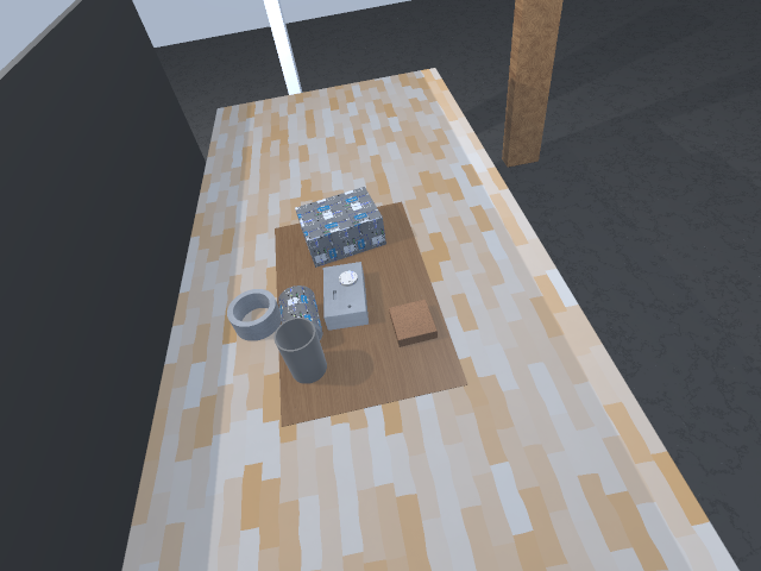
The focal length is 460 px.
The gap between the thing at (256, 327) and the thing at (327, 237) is 133 millimetres.
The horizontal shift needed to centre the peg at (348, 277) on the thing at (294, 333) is 199 millimetres.
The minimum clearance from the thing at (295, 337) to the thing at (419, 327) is 141 millimetres.
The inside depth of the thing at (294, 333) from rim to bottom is 106 millimetres.
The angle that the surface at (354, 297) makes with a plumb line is 90 degrees.
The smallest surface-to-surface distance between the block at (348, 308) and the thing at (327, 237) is 52 millimetres.
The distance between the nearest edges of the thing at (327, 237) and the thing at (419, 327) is 205 millimetres.
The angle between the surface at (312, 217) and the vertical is 90 degrees.
